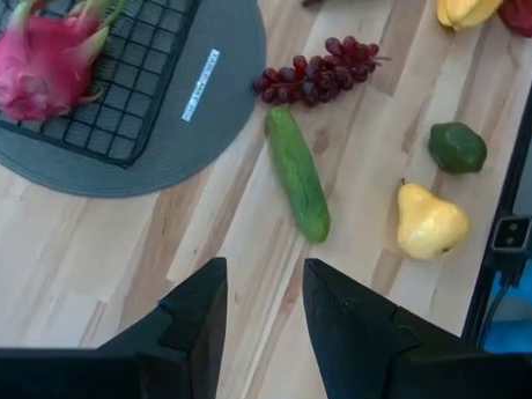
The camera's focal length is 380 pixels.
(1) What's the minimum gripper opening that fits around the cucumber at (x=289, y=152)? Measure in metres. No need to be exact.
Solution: about 0.04 metres
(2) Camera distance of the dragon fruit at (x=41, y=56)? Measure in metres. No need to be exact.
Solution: about 0.33 metres
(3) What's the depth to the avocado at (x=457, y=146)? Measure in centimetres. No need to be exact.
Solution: about 44 centimetres
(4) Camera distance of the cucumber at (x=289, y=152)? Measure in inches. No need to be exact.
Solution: about 16 inches
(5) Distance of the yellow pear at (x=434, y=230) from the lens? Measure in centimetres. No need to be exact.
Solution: about 40 centimetres
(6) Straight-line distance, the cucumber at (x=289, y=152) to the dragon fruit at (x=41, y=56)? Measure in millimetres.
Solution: about 260 millimetres
